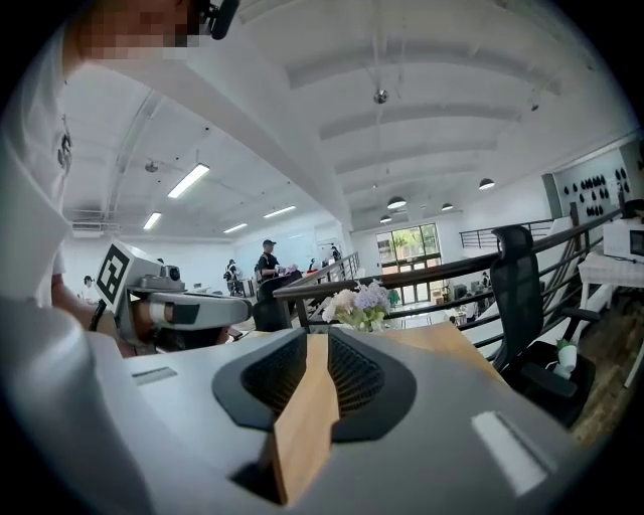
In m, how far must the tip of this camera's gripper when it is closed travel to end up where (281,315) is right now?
1.046

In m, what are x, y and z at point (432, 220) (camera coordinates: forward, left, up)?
(6.339, -5.440, 1.678)

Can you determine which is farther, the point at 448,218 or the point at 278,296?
the point at 448,218

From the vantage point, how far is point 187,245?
16.614 ft

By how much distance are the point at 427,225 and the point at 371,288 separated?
7925mm

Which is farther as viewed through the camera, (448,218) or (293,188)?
(448,218)

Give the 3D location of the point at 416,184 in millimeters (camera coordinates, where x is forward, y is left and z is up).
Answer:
(5497, -4062, 3006)

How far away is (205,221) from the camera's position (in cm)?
580.0

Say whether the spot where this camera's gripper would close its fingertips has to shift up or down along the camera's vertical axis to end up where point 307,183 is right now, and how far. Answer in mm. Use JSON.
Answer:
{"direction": "up", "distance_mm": 1043}

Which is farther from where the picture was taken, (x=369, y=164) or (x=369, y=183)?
(x=369, y=183)

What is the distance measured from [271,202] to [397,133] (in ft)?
16.348

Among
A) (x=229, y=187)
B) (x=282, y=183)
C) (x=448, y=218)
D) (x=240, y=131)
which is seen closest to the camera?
(x=240, y=131)

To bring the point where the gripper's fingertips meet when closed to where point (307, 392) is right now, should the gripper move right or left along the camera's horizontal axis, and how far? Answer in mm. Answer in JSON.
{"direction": "left", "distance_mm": 38}

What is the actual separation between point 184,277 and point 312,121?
6.671 m

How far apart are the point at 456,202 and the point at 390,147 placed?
5244 mm

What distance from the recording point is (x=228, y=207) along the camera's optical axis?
538.8cm

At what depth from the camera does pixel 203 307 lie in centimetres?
11.8

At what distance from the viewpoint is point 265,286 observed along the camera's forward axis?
1.124m

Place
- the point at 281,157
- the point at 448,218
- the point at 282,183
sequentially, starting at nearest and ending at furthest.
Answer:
the point at 281,157, the point at 282,183, the point at 448,218

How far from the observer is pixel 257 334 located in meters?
0.935

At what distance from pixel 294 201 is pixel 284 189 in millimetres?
1123

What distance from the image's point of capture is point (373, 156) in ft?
12.479

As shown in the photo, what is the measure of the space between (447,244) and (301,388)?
854.3 cm

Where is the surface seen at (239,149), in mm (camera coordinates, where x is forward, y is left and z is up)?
(2686, 1754, 2309)

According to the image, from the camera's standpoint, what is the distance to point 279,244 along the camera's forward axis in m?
6.194

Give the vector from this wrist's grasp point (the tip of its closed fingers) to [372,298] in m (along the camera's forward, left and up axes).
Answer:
(0.347, -0.171, -0.083)

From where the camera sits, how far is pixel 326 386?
430 mm
